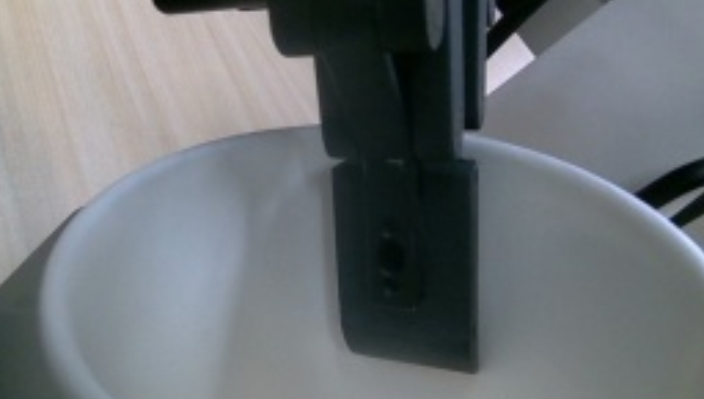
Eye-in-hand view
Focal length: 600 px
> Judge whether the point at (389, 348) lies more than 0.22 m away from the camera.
No.
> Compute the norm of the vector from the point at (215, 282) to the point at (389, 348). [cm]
Best guess: 2.8 cm.
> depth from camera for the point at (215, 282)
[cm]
It's roughly 8.9 cm from the lens.
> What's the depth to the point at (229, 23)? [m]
Approximately 0.296 m.
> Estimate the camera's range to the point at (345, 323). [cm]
About 9.0 cm.
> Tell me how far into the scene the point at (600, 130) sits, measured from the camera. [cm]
Estimated at 17.0 cm.
